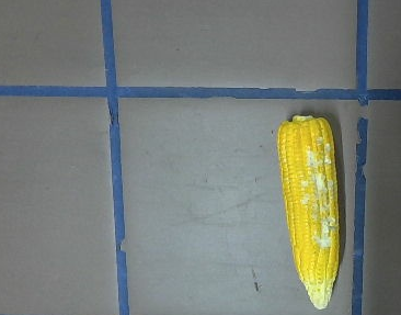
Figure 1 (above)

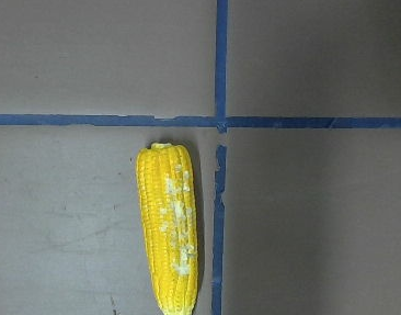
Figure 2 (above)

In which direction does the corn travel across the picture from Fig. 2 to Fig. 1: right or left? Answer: right
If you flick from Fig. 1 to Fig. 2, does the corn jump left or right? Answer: left
